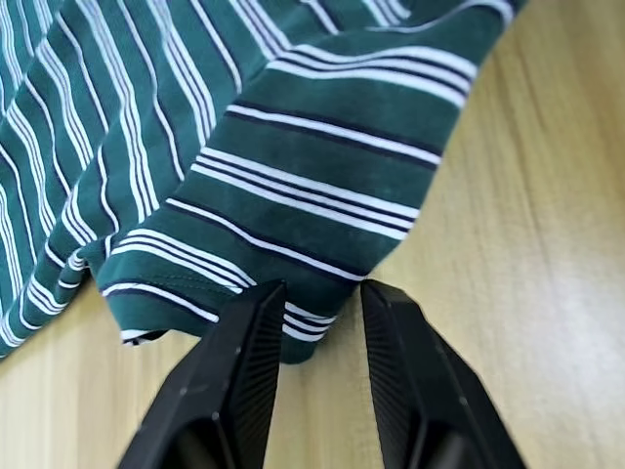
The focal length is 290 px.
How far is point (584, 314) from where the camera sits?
8.1 centimetres

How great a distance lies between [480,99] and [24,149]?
0.242 metres

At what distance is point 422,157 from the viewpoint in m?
0.093

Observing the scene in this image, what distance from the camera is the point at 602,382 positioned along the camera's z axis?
3.06 inches

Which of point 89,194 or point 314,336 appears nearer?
point 314,336

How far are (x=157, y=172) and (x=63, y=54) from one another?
114 mm

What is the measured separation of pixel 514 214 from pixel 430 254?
0.027 meters

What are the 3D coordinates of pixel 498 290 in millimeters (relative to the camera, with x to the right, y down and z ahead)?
(54, 11, 88)

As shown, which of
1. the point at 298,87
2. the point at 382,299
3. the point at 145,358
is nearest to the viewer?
the point at 382,299

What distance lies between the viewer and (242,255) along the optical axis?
3.96 inches

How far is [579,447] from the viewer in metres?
0.077

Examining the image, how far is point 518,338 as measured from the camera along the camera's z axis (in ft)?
0.280

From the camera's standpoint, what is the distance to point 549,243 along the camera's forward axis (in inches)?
3.37

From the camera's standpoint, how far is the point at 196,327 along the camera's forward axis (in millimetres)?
102

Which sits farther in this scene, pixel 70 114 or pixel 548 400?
pixel 70 114

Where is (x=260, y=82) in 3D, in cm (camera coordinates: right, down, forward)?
(-1.9, -5.8, 10.2)

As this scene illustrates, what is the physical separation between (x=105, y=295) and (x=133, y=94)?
97 millimetres

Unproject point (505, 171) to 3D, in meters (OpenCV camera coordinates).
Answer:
(0.058, -0.025, 0.091)

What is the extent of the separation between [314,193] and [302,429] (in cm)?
8.2

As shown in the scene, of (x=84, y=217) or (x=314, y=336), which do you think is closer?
(x=314, y=336)

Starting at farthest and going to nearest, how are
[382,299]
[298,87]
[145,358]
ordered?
[145,358]
[298,87]
[382,299]

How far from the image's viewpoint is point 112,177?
0.138 m

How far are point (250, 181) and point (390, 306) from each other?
0.205 feet
